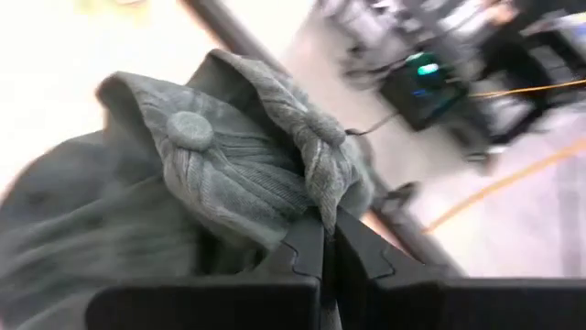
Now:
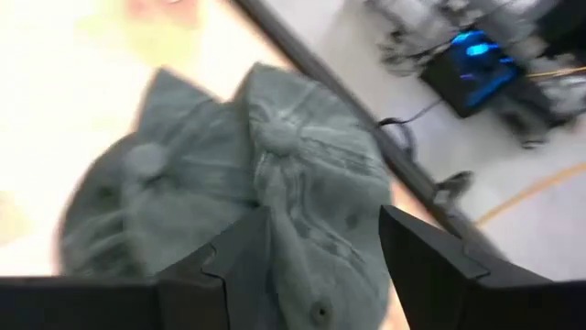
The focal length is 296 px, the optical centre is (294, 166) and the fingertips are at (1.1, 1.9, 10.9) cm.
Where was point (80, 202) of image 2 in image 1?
[8, 210]
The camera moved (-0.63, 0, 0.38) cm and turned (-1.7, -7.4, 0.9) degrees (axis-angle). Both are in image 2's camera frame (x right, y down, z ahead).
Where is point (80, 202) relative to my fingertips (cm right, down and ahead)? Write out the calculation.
Match in image 1: (8, 210)
Lens distortion: small
Corrected for the turn = (8, 210) rotated by (1.7, 7.4, -0.9) degrees = (75, 201)
Disparity in x = 75 - 80 = -5 px, too small to triangulate
Estimated depth: about 19.6 cm
Right of the camera: about -14.4 cm
Down from the camera: about 2.4 cm
From the fingertips = (right, down, depth) - fingertips = (-14.4, 2.4, 19.6) - (1.1, 1.9, 10.9) = (-15.5, 0.5, 8.7) cm
Between the fingers? no
